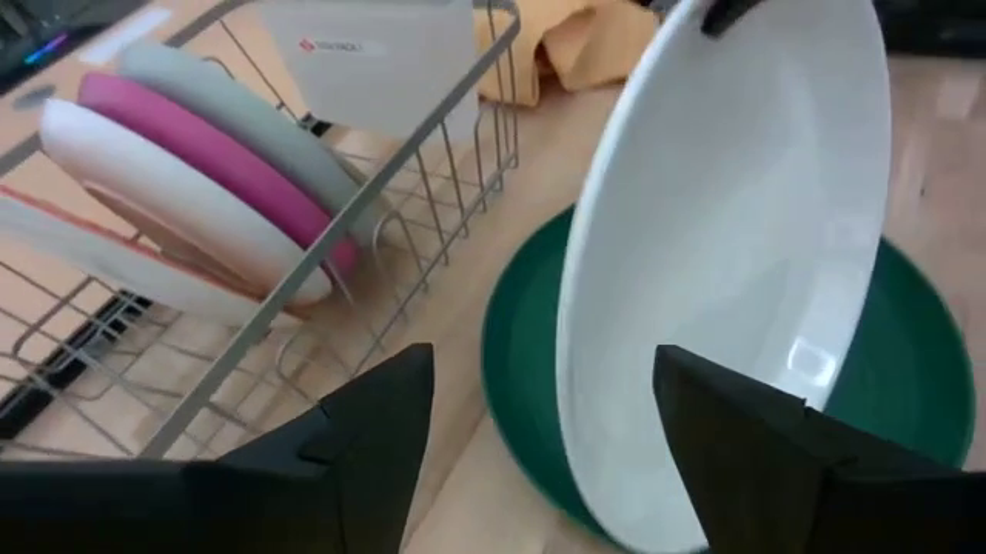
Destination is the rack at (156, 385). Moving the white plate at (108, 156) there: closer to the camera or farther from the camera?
farther
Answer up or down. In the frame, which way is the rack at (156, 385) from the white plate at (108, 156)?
down
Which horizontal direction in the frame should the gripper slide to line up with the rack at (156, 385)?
left
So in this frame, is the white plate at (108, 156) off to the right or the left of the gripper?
left
